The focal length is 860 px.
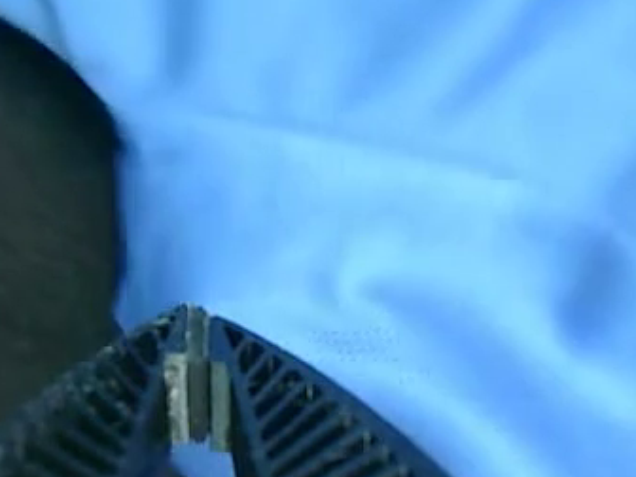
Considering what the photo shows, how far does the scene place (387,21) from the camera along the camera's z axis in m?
0.138

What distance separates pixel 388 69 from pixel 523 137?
0.026 m

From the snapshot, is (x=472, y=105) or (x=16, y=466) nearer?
(x=16, y=466)

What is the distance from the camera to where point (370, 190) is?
0.480ft

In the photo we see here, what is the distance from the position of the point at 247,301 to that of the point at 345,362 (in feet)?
0.067

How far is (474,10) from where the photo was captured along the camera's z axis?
0.137 meters

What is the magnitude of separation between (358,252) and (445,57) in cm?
3.6

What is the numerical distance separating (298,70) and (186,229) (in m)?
0.032

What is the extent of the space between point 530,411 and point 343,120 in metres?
0.063

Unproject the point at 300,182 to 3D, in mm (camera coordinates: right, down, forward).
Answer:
(-3, -9, 144)

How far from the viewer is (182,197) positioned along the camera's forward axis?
0.142 metres

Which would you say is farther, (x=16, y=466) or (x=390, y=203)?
(x=390, y=203)

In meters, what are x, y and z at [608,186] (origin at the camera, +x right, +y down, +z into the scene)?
(0.049, -0.009, 0.150)

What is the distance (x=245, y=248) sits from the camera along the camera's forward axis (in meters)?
0.146

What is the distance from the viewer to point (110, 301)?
6.22 inches

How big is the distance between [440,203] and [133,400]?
64mm

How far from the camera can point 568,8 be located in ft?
0.460

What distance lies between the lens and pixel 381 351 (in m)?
0.154

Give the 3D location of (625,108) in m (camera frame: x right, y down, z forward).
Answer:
(0.051, -0.022, 0.147)

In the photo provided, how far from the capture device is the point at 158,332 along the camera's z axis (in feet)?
0.407
